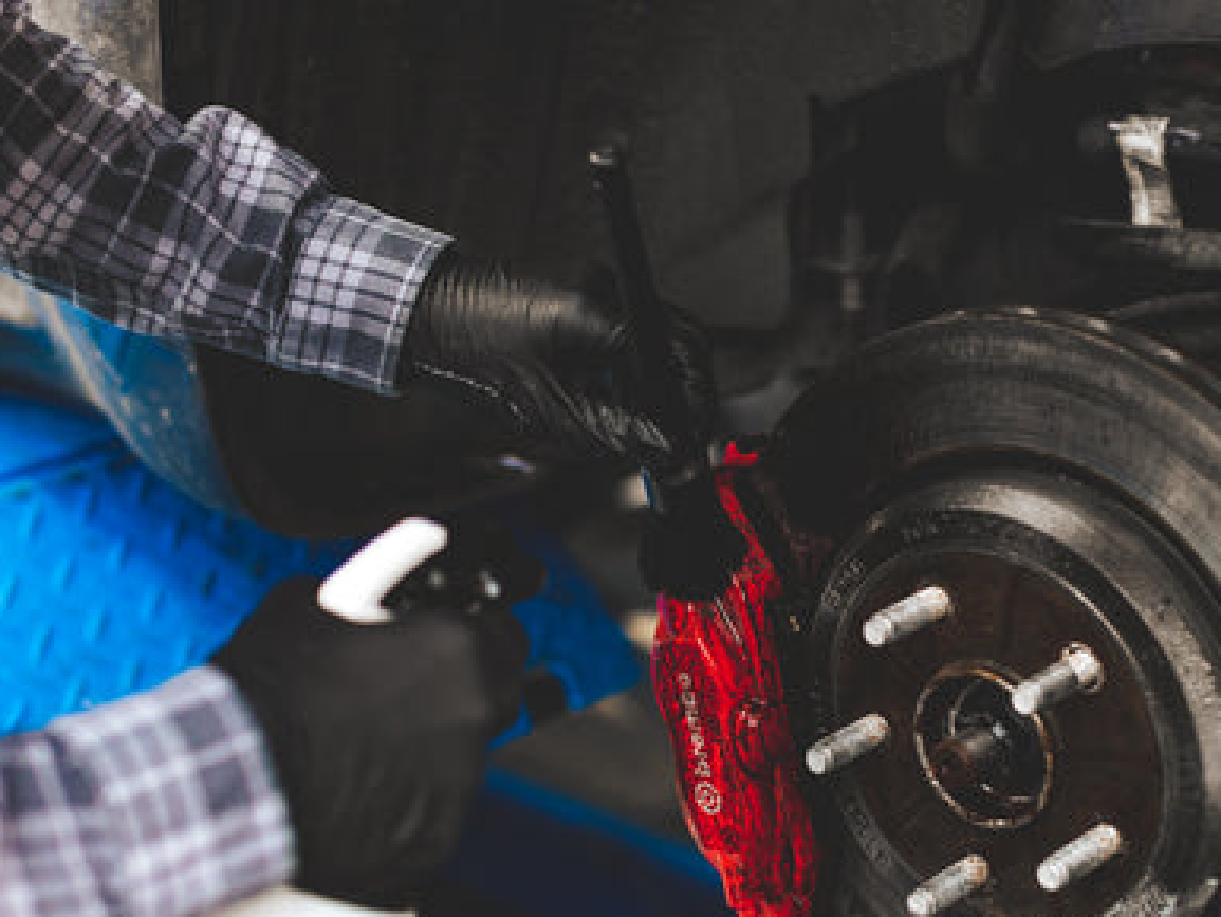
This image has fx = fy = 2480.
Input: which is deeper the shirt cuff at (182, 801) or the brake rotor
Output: the brake rotor
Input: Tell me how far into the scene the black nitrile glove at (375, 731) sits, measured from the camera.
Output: about 867 millimetres
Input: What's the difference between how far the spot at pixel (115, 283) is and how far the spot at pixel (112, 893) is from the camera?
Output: about 249 millimetres
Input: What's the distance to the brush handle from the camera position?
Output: about 969 millimetres
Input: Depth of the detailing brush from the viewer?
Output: about 994 millimetres
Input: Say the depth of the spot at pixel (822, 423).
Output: about 1084 millimetres
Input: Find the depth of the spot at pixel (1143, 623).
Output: about 989 millimetres
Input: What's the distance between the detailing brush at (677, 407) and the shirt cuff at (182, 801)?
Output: about 269 millimetres
